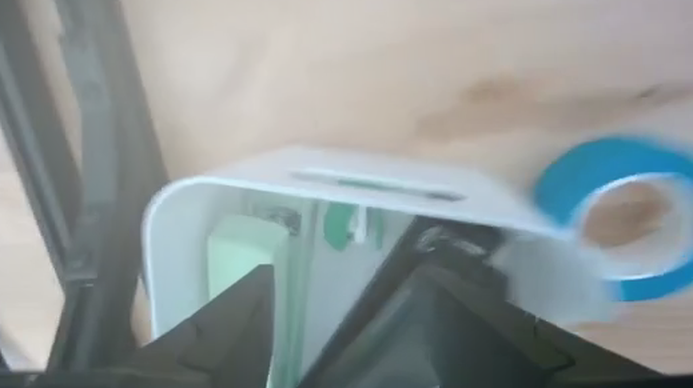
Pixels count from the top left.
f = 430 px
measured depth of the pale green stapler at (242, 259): 18.1 cm.
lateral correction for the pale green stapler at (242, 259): Left by 3.6 cm.
